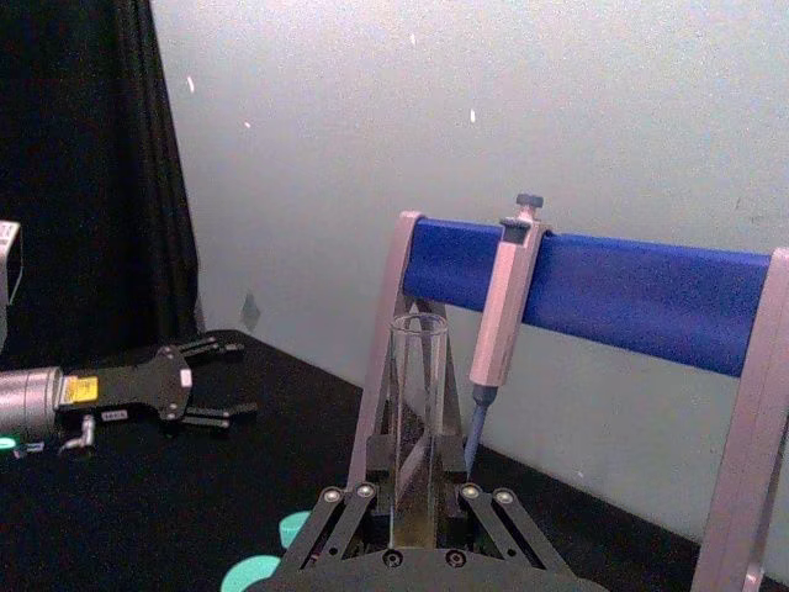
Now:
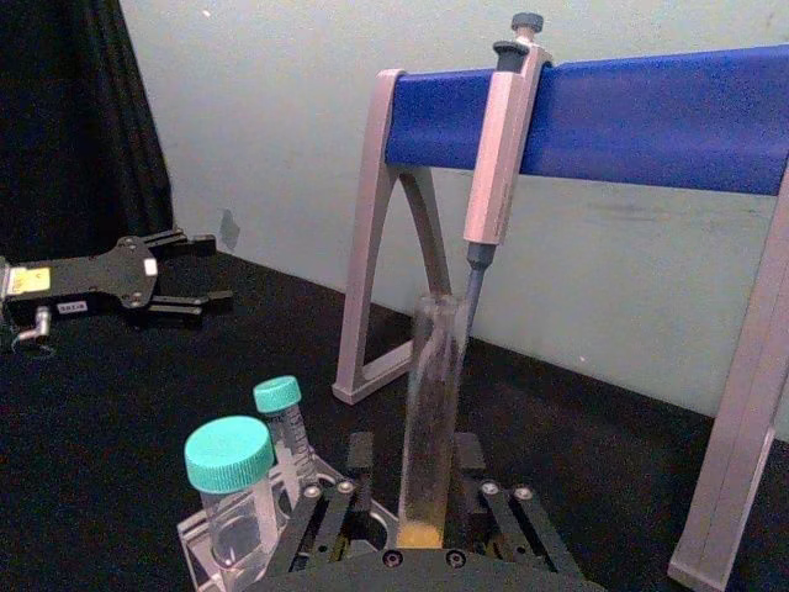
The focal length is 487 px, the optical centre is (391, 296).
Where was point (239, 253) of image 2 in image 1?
[259, 334]
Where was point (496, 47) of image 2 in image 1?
[502, 223]
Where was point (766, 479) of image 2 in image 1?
out of view
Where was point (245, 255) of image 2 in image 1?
[265, 337]
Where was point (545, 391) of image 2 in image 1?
[545, 508]
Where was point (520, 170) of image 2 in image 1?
[522, 321]
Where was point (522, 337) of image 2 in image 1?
[525, 447]
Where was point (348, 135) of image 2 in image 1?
[368, 244]
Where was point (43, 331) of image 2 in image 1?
[89, 440]
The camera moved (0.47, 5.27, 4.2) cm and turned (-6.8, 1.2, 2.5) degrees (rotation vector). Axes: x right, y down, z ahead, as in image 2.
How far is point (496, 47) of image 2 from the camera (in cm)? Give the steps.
In image 1: (502, 223)
Lens distortion: small
Without the rotation = (502, 223) rotated by (6.8, -1.2, -2.5) degrees = (489, 158)
Disparity in y = 158 - 47 = 111 px
Pixels from centre = 158 - 296 = -138 px
Depth = (focal length · move down - pixels from centre · move ahead) / disparity = (487 · 5.27 - (-138) · 4.2) / 111 = (2566.49 - (-579.6)) / 111 = 3146.09 / 111 = 28.3 cm
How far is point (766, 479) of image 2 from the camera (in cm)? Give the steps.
In image 1: out of view, so can't triangulate
Estimated depth ≈ 33.2 cm
